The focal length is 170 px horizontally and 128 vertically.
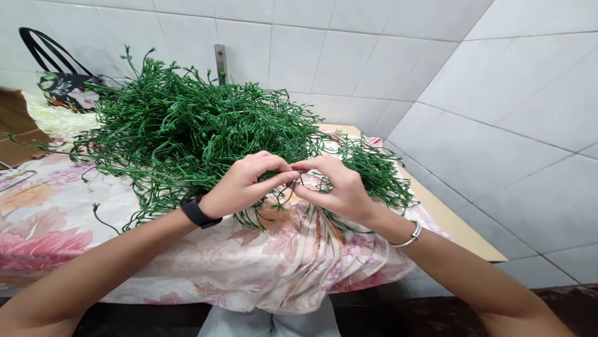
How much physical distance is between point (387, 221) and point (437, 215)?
19.2 centimetres

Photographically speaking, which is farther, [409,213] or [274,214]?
[409,213]

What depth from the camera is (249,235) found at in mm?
218

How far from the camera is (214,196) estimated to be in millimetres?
163

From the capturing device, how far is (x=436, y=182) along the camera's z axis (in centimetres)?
60.4

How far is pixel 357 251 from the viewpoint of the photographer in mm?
228

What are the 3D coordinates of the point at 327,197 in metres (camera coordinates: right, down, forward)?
(0.031, 0.044, 0.197)

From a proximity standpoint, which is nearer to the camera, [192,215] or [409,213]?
[192,215]

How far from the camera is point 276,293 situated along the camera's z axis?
27.5 cm

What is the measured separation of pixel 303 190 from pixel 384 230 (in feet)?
0.363

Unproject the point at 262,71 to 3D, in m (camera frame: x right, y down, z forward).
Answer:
(-0.120, -0.408, 0.545)

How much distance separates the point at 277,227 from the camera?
23.6cm

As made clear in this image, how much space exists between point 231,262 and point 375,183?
0.269m

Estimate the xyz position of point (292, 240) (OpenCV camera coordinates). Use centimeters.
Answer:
(-1.0, 12.9, 22.2)

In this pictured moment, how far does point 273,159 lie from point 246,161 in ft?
0.102

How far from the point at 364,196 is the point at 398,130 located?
2.259 feet

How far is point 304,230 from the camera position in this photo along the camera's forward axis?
0.241m

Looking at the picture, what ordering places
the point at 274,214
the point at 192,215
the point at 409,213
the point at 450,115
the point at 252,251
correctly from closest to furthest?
the point at 192,215 → the point at 252,251 → the point at 274,214 → the point at 409,213 → the point at 450,115

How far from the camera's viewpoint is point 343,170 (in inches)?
7.62

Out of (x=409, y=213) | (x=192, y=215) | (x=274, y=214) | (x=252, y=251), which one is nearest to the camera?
(x=192, y=215)

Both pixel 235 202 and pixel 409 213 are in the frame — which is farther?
pixel 409 213

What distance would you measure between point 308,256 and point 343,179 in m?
0.139

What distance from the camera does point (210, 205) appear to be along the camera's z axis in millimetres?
159
